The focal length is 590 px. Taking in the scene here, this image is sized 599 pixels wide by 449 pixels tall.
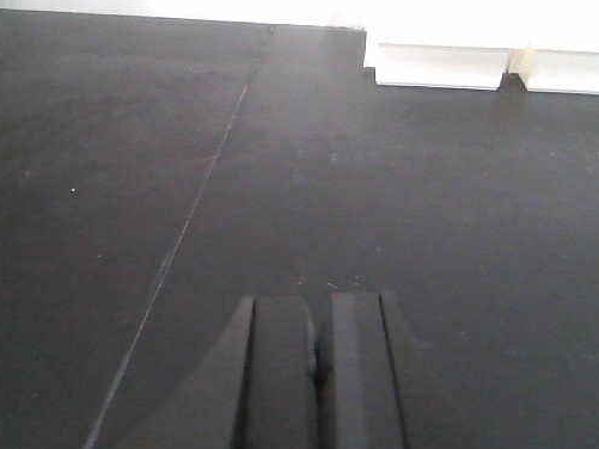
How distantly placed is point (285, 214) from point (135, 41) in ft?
1.364

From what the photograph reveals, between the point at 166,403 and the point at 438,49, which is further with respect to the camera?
the point at 438,49

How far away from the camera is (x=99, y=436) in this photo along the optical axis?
0.273m

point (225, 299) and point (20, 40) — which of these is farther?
point (20, 40)

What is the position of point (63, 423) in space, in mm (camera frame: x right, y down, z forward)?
(-106, 90, 277)

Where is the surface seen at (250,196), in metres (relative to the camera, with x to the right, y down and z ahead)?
(-0.036, -0.021, 0.432)

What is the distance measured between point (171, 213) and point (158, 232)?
2.2cm

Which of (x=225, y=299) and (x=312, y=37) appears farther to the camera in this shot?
(x=312, y=37)

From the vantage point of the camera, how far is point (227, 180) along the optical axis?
1.473 ft

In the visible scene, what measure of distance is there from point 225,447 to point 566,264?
0.348 meters

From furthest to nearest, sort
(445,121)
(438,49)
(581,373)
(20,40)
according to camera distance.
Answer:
(20,40) > (438,49) > (445,121) > (581,373)

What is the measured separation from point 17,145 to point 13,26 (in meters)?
0.337

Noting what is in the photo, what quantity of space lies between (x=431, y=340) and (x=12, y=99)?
460 millimetres

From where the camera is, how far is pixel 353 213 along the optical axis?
1.360ft

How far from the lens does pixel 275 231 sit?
397 millimetres

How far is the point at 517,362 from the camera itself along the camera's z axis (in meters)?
0.306

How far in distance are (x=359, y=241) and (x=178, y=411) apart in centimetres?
31.3

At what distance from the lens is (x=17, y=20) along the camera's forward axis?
2.507 feet

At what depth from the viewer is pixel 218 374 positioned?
0.090 m

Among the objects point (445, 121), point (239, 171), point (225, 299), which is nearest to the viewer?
point (225, 299)

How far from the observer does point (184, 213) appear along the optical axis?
0.414 m

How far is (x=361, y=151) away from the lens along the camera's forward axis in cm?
49.1

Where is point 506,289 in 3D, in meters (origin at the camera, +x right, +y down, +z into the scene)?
(0.123, 0.039, 0.351)
